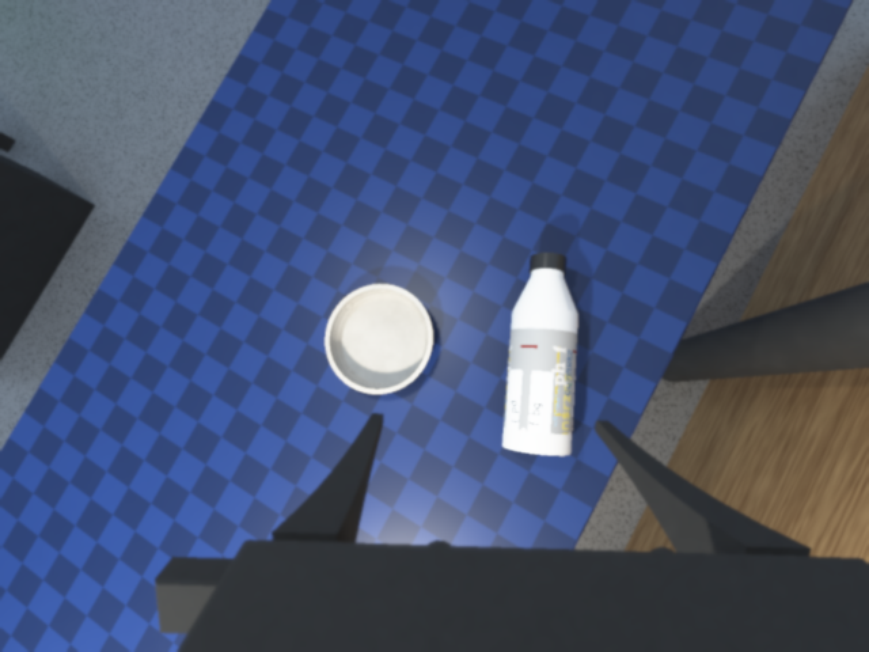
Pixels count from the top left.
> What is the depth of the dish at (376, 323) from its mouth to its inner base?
1.8 cm.
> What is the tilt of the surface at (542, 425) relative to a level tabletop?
3 deg.
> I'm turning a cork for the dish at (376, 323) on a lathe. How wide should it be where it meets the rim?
8.9 cm.
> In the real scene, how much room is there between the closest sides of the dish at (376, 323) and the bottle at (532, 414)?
6.5 cm.
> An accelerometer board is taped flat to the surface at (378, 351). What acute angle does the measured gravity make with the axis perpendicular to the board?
0 deg.
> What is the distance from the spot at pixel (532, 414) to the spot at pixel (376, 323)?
16.4 cm.
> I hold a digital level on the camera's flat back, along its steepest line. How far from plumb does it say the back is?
78 deg.
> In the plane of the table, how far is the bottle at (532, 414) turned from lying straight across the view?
84 deg.
